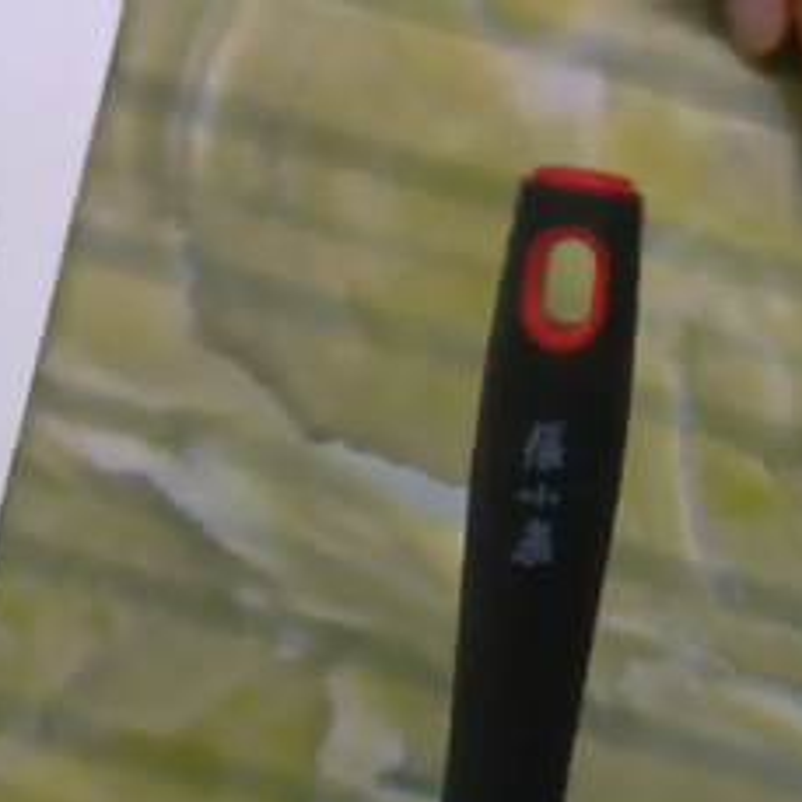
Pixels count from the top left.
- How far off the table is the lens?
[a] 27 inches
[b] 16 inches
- [b]
